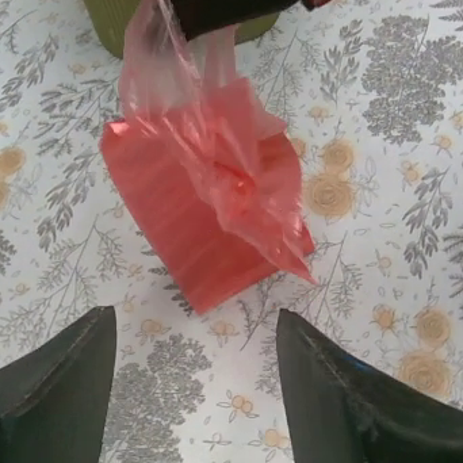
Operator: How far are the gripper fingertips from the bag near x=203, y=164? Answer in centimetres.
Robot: approximately 14.2cm
